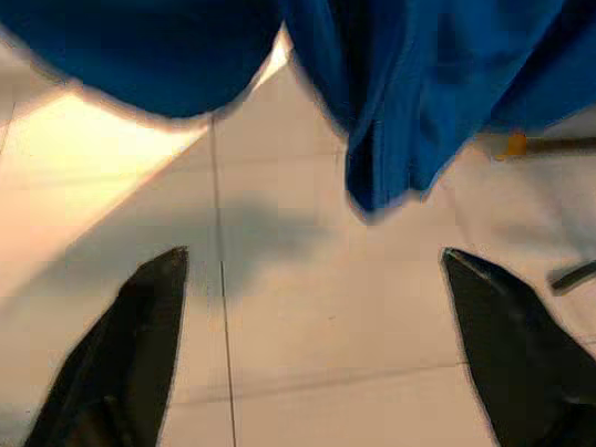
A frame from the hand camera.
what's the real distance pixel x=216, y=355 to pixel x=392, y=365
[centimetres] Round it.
~32 cm
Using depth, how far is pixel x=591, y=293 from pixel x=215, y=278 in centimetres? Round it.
~73 cm
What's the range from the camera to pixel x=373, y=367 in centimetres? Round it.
~83 cm
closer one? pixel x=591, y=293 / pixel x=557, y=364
pixel x=557, y=364
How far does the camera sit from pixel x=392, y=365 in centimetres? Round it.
~83 cm
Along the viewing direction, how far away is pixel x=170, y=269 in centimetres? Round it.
~9 cm
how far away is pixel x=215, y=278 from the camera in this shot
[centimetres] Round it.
~89 cm
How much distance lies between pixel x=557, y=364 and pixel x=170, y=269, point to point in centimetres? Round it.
~7 cm
